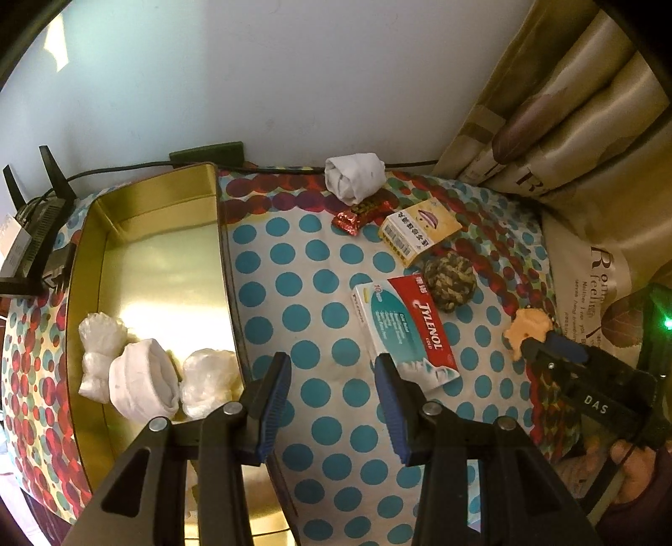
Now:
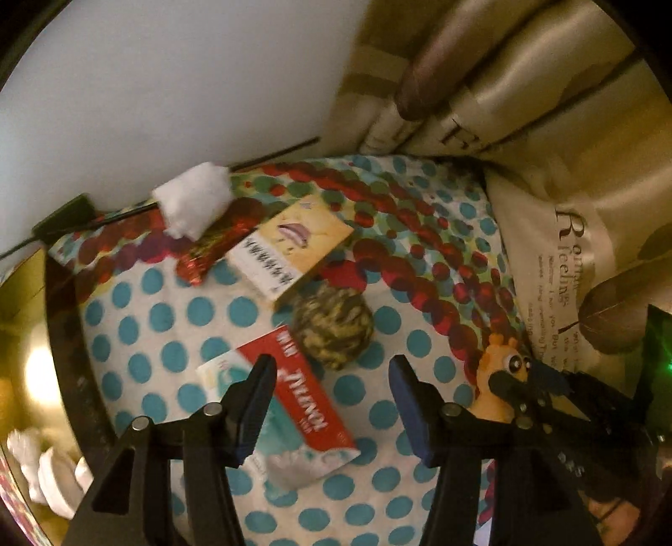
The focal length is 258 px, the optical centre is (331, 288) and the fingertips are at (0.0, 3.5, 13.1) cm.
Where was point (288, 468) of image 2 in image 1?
[414, 374]
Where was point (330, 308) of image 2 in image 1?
[456, 263]
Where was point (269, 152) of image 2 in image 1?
[396, 162]
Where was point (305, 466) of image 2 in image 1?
[424, 376]
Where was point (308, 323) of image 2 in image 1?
[443, 269]
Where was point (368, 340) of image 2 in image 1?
[469, 296]
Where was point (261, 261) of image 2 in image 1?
[409, 228]
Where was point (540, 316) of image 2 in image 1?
[573, 324]
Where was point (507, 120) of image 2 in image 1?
[563, 174]
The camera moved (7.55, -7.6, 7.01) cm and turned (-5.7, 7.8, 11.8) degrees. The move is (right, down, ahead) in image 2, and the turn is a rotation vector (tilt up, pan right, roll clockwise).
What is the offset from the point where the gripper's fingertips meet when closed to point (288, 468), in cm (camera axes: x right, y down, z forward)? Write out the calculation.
Same point in image 1: (414, 374)
Lens distortion: too large to triangulate
Depth ~ 13.3 cm
Right of the camera ~ -2.7 cm
Down from the camera ~ 11.4 cm
Offset = (right, down, depth) - fingertips = (-2.7, 11.4, 13.3) - (0.0, 3.5, 13.1) = (-2.7, 7.9, 0.2) cm
If I closed now, would that point be between the fingertips? no
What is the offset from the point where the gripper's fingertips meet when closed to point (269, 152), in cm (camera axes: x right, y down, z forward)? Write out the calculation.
Same point in image 1: (396, 162)
Lens distortion: too large to triangulate
Depth ~ 23.5 cm
Right of the camera ~ -6.5 cm
Down from the camera ~ -14.1 cm
Offset = (right, down, depth) - fingertips = (-6.5, -14.1, 23.5) - (0.0, 3.5, 13.1) = (-6.5, -17.6, 10.4) cm
If I closed now, would that point be between the fingertips? no
